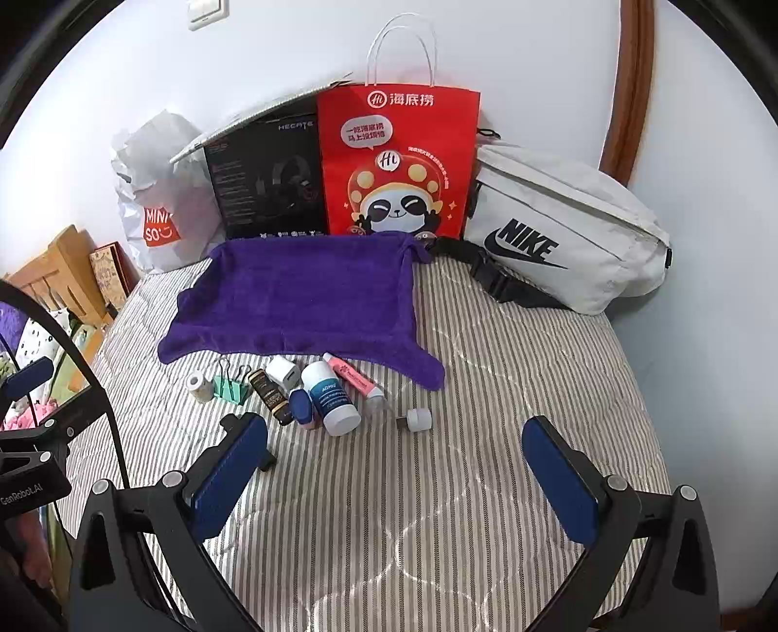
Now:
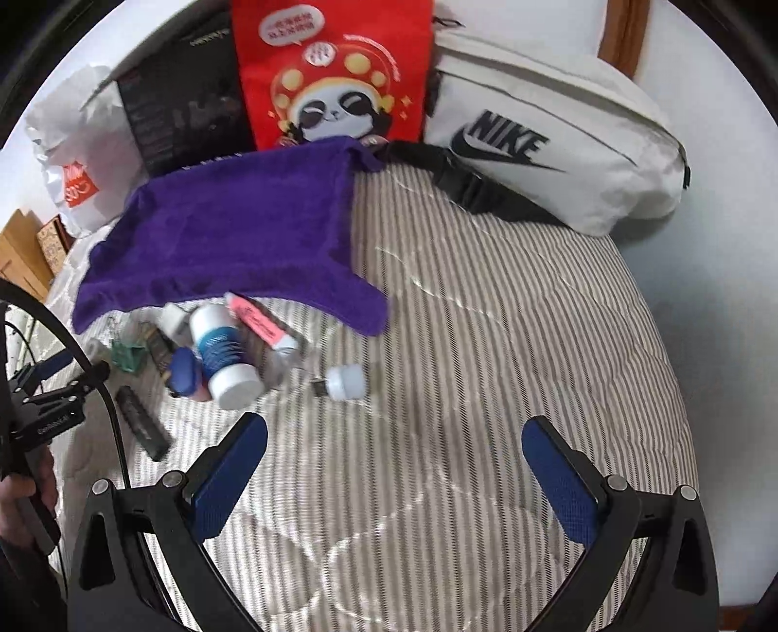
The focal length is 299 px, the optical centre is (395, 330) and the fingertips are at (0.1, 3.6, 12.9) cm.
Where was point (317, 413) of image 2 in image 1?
[397, 440]
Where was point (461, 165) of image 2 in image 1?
[493, 263]
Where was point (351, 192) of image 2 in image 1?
[411, 281]
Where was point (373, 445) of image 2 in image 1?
[434, 460]
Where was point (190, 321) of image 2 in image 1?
[300, 371]
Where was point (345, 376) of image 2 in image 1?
[419, 415]
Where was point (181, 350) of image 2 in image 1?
[298, 391]
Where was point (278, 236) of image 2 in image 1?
[356, 311]
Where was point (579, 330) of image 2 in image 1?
[572, 388]
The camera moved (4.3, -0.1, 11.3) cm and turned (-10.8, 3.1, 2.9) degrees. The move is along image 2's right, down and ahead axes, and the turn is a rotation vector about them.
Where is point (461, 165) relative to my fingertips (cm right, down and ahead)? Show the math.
Match in image 1: (493, 263)
Lens distortion: too large to triangulate
Estimated depth ~ 28.0 cm
Right of the camera ~ 7.0 cm
Down from the camera ~ -17.6 cm
From the fingertips = (right, down, depth) - fingertips = (7.0, -17.6, 28.0) - (0.1, 3.6, 12.9) = (6.9, -21.2, 15.1) cm
If I closed now, would that point be between the fingertips? no
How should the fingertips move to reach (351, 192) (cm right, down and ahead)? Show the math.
Match in image 1: (411, 281)
Lens distortion: too large to triangulate
Estimated depth ~ 29.2 cm
Right of the camera ~ -4.6 cm
Down from the camera ~ -14.7 cm
From the fingertips = (right, down, depth) - fingertips = (-4.6, -14.7, 29.2) - (0.1, 3.6, 12.9) = (-4.7, -18.3, 16.3) cm
If I closed now, would that point be between the fingertips? no
